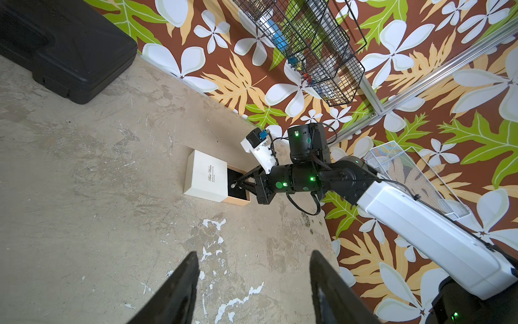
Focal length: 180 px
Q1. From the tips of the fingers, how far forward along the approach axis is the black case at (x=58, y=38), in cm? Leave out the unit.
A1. 27.9

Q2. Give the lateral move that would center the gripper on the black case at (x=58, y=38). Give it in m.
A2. 0.319 left

